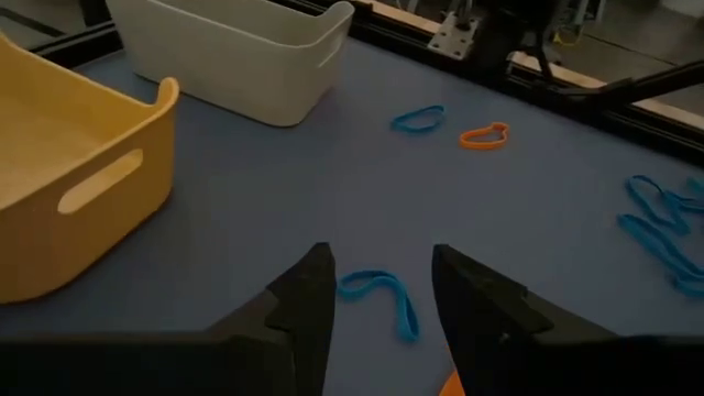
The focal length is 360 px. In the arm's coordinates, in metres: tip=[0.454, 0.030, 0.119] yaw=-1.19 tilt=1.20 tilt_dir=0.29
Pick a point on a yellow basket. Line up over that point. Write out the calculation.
Yellow basket: at (86, 139)
Where the gripper would land: (326, 394)
Gap right in the picture ≈ -0.192 m
Gap up in the picture ≈ 0.155 m
Picture right, in the arm's axes = (cos(yaw), sin(yaw)) = (cos(-1.19), sin(-1.19)) = (0.372, -0.928)
Picture up, in the arm's axes = (-sin(yaw), cos(yaw)) = (0.928, 0.372)
Move = gap right · picture right + gap up · picture up = -0.192 · (0.372, -0.928) + 0.155 · (0.928, 0.372) = (0.072, 0.236) m
Goal = tip + move = (0.454, 0.030) + (0.072, 0.236) = (0.526, 0.266) m
Length of the move = √(0.072² + 0.236²) = 0.247 m
Lined up already (within 0.02 m)? 0.247 ≥ 0.02, so no
